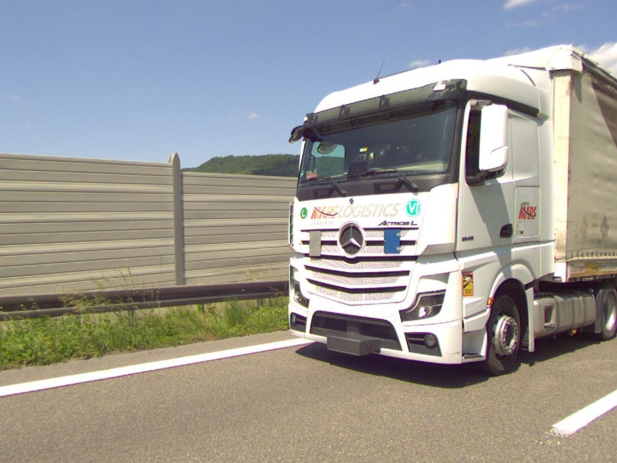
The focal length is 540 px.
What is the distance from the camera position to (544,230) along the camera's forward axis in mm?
7198

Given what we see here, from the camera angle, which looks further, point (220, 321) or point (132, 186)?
point (132, 186)

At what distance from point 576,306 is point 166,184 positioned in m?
7.06

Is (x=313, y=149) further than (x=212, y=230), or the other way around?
(x=212, y=230)

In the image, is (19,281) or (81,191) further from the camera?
(81,191)

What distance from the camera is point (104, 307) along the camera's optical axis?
23.2 ft

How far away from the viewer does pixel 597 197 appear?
27.4ft

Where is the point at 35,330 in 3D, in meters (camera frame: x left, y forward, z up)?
(3.45, 6.41, -1.21)

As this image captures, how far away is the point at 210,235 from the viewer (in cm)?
1104

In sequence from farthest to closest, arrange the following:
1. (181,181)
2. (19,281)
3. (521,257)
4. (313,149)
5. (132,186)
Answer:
(181,181) > (132,186) > (19,281) > (313,149) > (521,257)

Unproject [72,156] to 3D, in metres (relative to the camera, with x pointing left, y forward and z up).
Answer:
(4.06, 8.85, 1.25)

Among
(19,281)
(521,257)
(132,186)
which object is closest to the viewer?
(521,257)

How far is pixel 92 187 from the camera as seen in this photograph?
9.12m

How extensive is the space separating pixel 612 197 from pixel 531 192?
8.89ft

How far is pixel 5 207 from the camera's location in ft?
26.4

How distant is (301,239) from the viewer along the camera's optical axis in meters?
7.13

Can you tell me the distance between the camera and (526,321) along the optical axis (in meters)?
6.90

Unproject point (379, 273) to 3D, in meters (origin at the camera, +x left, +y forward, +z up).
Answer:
(-0.82, 6.55, -0.48)

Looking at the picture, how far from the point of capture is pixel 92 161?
9106 mm

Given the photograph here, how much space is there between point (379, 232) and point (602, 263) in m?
4.25

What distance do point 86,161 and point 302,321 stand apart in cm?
480

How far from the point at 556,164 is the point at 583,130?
2.67 ft

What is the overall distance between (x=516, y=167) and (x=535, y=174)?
450 millimetres
